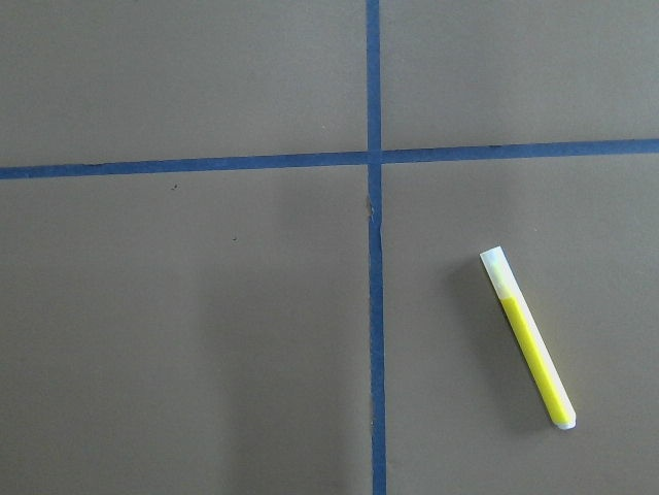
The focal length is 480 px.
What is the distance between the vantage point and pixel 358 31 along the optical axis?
36.9cm

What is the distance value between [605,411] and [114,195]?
40.3 centimetres

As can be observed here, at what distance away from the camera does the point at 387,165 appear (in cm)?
36.1

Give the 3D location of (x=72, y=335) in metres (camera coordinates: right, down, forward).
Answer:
(-0.207, 0.072, 0.381)

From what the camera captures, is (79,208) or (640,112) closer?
(640,112)

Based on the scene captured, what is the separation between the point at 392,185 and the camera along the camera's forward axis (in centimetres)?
35.9

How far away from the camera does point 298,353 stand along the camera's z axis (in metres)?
0.360

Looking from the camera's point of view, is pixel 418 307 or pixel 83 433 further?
pixel 83 433

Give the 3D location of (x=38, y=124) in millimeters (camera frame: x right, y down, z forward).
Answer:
(-243, -101, 396)

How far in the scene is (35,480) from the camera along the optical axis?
37.7cm

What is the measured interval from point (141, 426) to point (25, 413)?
0.327 feet

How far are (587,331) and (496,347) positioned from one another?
64 millimetres

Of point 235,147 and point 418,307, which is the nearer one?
point 418,307

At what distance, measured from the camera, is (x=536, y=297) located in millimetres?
343

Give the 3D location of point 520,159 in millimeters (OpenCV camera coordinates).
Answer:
(139, -64, 350)

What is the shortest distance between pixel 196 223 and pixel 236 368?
4.61 inches

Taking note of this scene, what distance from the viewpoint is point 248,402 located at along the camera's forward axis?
362mm

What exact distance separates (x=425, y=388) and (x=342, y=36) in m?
0.274

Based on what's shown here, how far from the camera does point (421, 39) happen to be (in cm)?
36.3

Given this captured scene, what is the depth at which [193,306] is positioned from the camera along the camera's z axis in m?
0.371

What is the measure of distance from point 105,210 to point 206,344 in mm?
136
